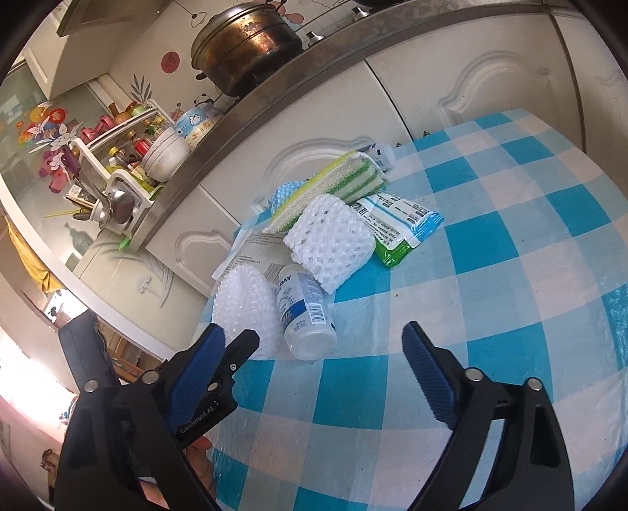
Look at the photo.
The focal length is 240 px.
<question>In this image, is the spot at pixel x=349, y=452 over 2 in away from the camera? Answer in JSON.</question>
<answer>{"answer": true}</answer>
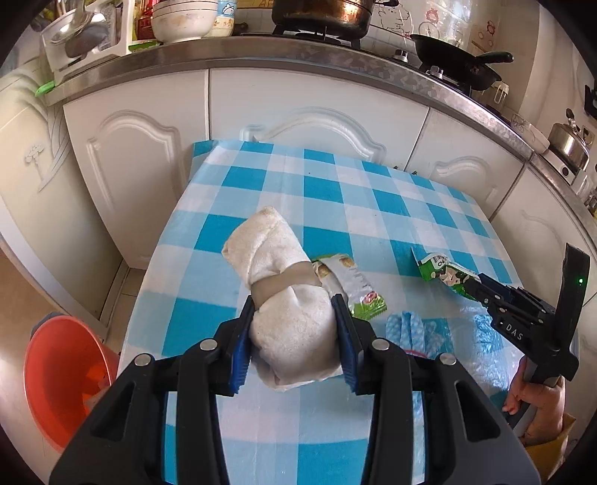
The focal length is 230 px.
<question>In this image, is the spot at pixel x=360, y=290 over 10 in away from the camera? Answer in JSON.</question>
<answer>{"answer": false}</answer>
